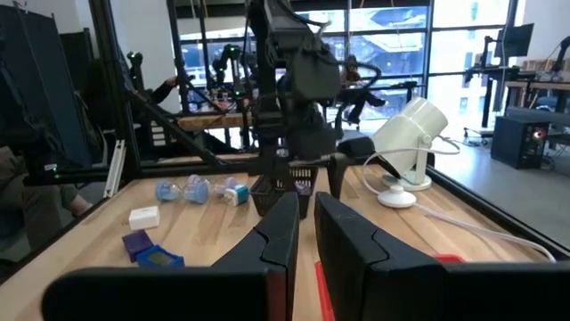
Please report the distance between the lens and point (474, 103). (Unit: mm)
4069mm.
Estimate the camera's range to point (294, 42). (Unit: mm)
416mm.
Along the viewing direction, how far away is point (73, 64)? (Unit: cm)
333.4cm.
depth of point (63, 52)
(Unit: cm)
314.2cm.
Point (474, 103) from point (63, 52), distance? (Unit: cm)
523.9cm.
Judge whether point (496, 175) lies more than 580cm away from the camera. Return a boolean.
False
